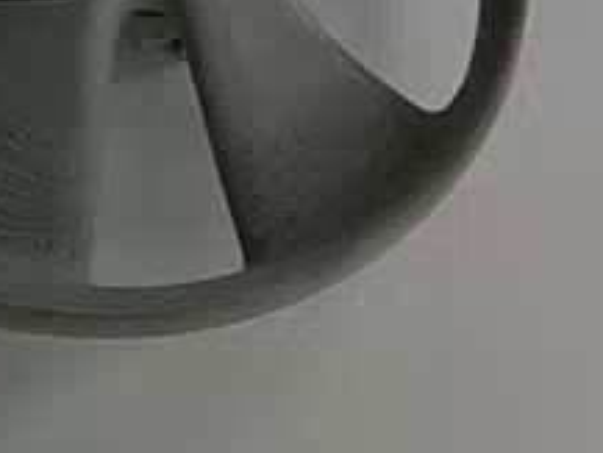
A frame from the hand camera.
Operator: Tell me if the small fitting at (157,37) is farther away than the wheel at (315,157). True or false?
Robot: true
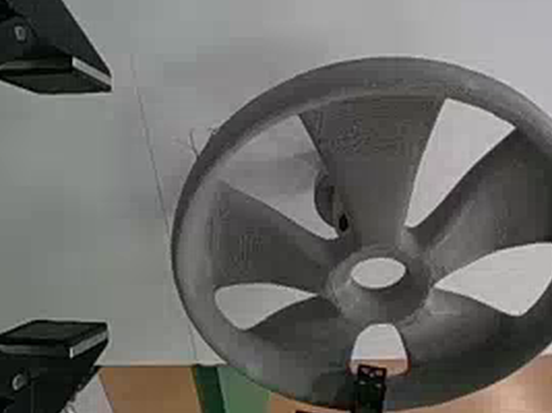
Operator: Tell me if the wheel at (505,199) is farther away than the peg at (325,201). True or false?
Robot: false
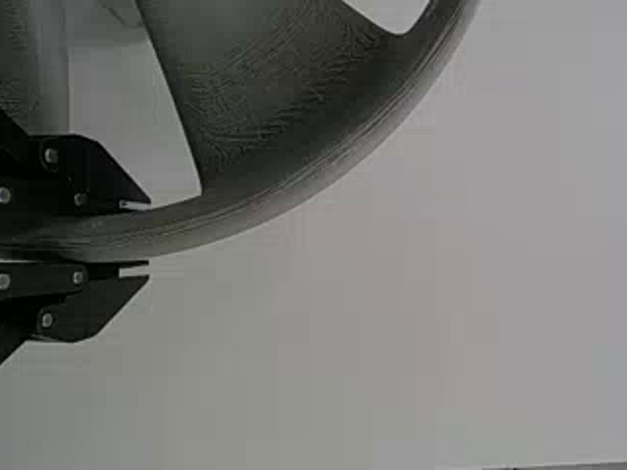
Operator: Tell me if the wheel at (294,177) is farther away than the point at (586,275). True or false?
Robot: false
